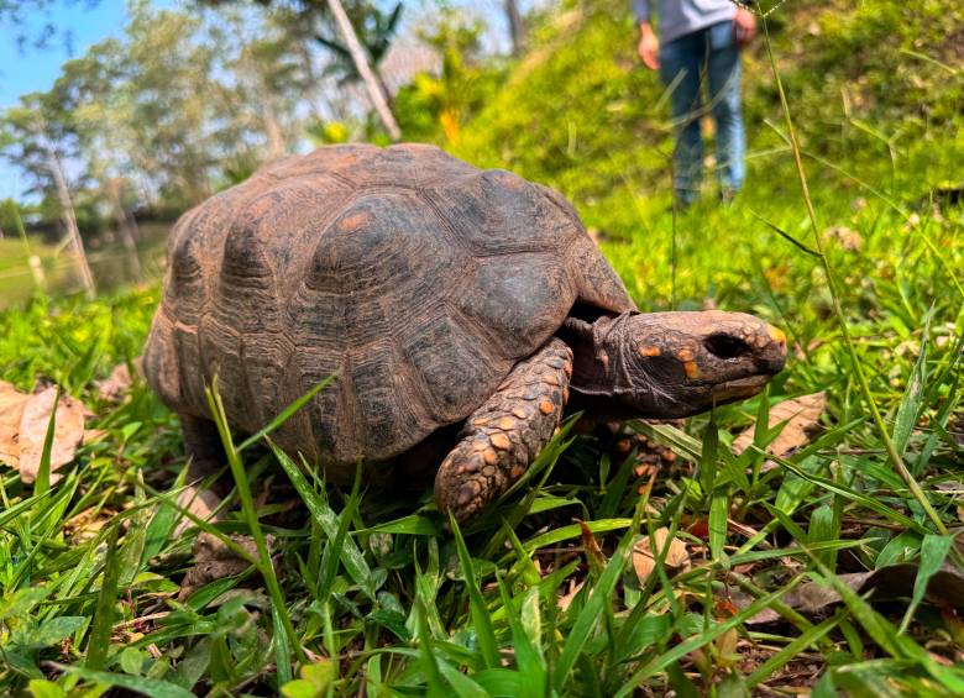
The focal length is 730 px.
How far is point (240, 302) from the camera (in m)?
1.60
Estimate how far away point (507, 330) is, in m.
1.38
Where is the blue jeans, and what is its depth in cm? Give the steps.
Pixel: (690, 106)
Edge pixels: (696, 197), (702, 30)
Size in pixels = √((702 − 696)² + (197 − 30)²) = 167 px
Physical size ≈ 88.0 cm
Distance = focal length × physical size / size in pixels = 730 × 88.0 / 167 = 384.7 cm
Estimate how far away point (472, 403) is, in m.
1.34
